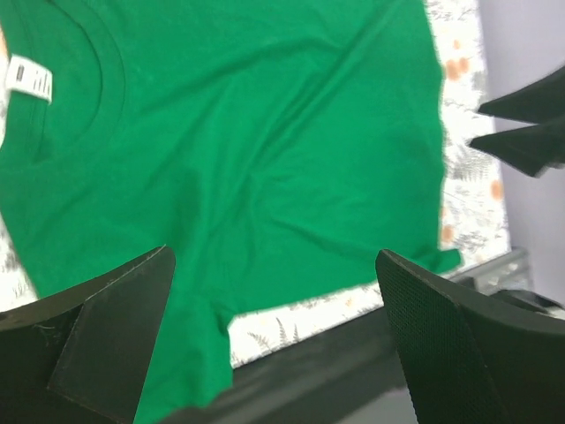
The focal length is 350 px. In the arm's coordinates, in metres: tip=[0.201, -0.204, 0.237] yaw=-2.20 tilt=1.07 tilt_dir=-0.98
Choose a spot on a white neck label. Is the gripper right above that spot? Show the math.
White neck label: at (28, 77)
Spot straight below the gripper: (154, 251)
Gap right in the image ≈ -0.108 m
Gap up in the image ≈ 0.140 m
Image right, in the arm's axes = (cos(yaw), sin(yaw)) = (cos(-2.20), sin(-2.20)) = (-0.589, -0.808)
Image up, in the arm's axes = (-sin(yaw), cos(yaw)) = (0.808, -0.589)
Move = gap right * image right + gap up * image up = -0.108 * (-0.589, -0.808) + 0.140 * (0.808, -0.589) = (0.177, 0.005) m
New position = tip + move = (0.201, -0.204) + (0.177, 0.005) = (0.378, -0.199) m
Distance to move = sqrt(0.177^2 + 0.005^2) = 0.177 m
Lined up (within 0.02 m)? 0.177 >= 0.02, so no
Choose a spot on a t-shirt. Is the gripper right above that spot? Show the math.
T-shirt: at (258, 137)
Spot straight below the gripper: (154, 251)
Gap right in the image ≈ 0.103 m
Gap up in the image ≈ 0.125 m
Image right, in the arm's axes = (cos(yaw), sin(yaw)) = (cos(-2.20), sin(-2.20)) = (-0.589, -0.808)
Image up, in the arm's axes = (-sin(yaw), cos(yaw)) = (0.808, -0.589)
Move = gap right * image right + gap up * image up = 0.103 * (-0.589, -0.808) + 0.125 * (0.808, -0.589) = (0.040, -0.157) m
New position = tip + move = (0.201, -0.204) + (0.040, -0.157) = (0.241, -0.361) m
Distance to move = sqrt(0.040^2 + (-0.157)^2) = 0.162 m
Lined up (within 0.02 m)? 0.162 >= 0.02, so no
